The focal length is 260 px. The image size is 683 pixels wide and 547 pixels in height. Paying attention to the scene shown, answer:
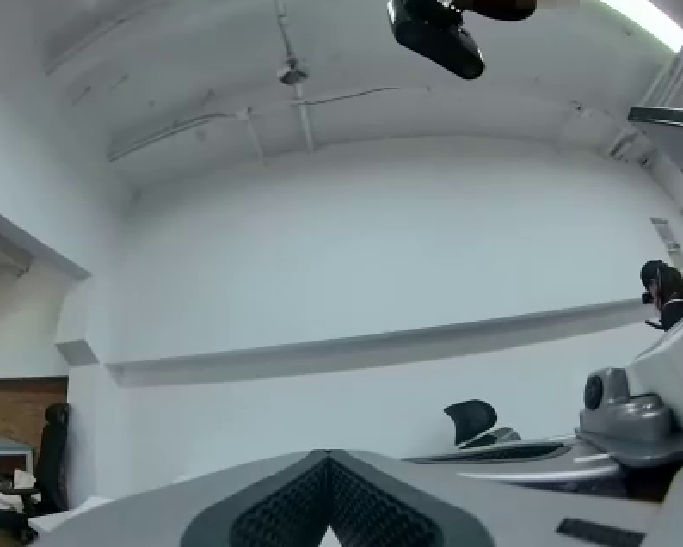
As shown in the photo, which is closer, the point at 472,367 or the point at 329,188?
the point at 472,367

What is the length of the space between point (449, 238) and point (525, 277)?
21.30 inches

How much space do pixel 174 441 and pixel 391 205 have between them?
210.9 centimetres

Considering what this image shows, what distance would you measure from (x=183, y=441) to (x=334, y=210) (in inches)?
70.97

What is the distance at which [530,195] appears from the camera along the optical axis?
181.5 centimetres

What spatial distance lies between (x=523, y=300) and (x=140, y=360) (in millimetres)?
2433

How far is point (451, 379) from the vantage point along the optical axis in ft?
4.43

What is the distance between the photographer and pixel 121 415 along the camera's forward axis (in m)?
1.29

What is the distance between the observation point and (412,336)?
148.8 cm

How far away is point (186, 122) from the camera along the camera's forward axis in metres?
1.78

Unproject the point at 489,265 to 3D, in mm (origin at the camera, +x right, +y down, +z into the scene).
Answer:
(913, -73, 1519)

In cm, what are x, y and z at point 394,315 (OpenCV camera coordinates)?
(29.2, 22.4, 138.8)

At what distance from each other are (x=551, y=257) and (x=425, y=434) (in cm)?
143.5

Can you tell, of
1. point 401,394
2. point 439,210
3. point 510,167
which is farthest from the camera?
point 510,167

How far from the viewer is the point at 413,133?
7.043ft

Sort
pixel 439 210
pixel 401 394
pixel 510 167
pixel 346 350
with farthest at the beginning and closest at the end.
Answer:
pixel 510 167
pixel 439 210
pixel 346 350
pixel 401 394

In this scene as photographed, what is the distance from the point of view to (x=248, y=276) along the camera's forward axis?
61.71 inches

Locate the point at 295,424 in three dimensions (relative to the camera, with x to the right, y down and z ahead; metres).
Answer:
(-0.258, 0.836, 1.272)

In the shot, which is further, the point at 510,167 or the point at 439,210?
the point at 510,167

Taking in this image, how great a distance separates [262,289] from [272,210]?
2.036ft

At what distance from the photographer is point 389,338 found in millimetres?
1486

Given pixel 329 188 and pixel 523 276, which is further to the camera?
pixel 329 188

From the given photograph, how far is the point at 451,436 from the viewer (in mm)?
1199
